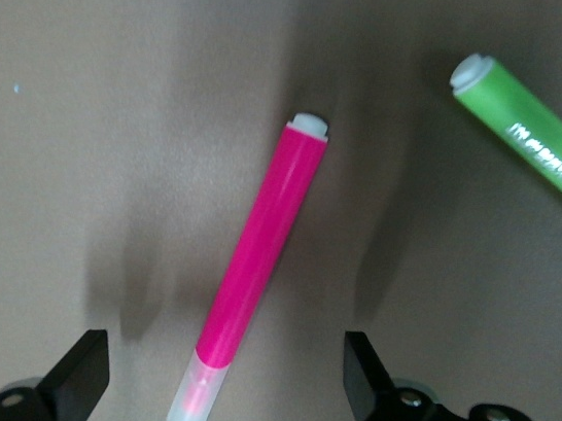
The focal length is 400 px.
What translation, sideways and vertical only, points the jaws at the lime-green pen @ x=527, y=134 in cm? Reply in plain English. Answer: In the plane at right angles to the fingers, the tool must move to align with the lime-green pen @ x=527, y=134 by 9.6 cm to the right and 8.3 cm up.
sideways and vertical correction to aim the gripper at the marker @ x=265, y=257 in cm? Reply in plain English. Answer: To center the marker @ x=265, y=257 on the tool axis, the gripper moves 1.5 cm to the right and 4.0 cm up.
